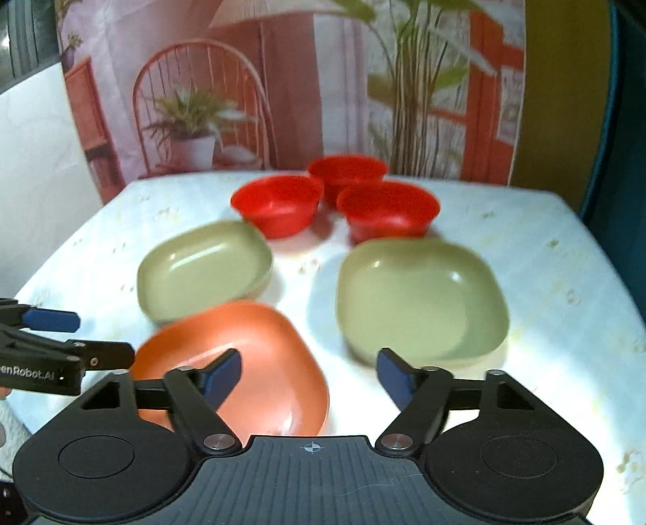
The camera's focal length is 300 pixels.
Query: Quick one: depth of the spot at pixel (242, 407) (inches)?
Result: 8 in
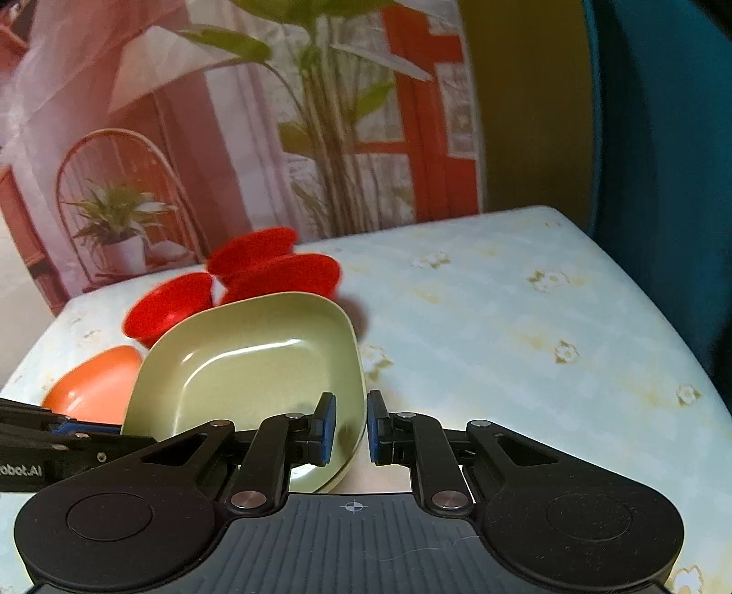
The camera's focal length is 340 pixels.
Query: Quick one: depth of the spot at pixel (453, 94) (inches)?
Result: 16 in
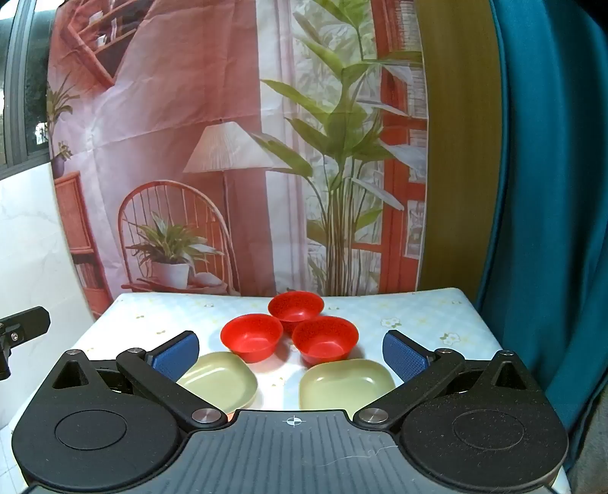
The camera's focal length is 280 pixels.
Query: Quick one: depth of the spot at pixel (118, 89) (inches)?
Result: 24 in
